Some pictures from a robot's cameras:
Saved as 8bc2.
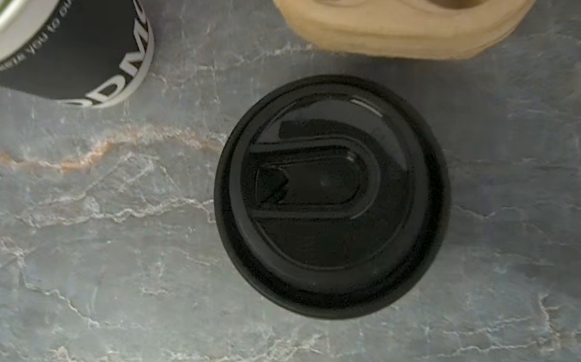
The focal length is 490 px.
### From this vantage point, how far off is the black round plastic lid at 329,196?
18.3 cm

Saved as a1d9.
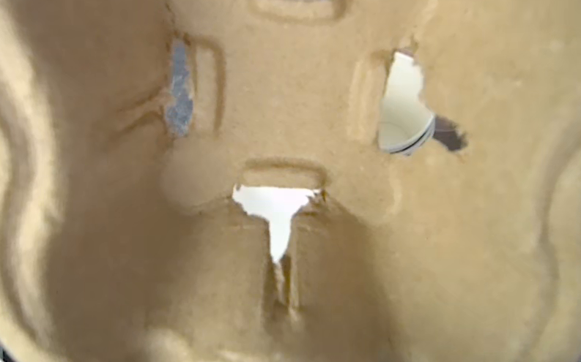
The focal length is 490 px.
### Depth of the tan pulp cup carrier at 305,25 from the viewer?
8.4 cm

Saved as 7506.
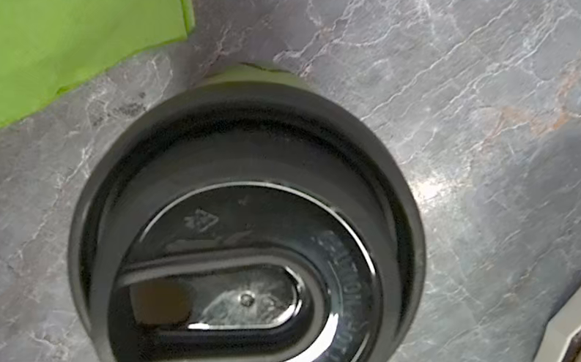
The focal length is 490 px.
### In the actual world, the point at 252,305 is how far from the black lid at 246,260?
1.3 cm

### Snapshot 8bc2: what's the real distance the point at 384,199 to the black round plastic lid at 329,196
2.0 cm

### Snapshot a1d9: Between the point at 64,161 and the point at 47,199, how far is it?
0.6 cm

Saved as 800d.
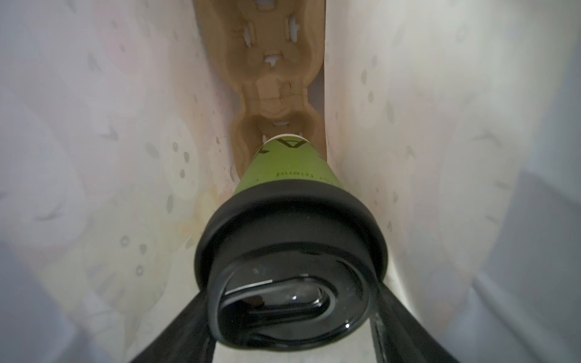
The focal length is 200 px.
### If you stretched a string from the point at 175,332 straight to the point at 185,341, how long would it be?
0.7 cm

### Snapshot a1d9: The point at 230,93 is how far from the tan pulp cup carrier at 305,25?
1.8 cm

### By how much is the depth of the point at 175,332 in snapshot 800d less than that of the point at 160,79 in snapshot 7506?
14.3 cm

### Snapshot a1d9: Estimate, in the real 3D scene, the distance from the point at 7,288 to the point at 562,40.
8.3 cm

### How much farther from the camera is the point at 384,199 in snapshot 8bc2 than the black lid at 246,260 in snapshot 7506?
7.2 cm

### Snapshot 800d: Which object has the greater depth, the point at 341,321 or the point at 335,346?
the point at 335,346

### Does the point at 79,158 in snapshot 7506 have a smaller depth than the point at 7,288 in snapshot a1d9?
no

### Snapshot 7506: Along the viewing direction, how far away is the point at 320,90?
22.0 cm

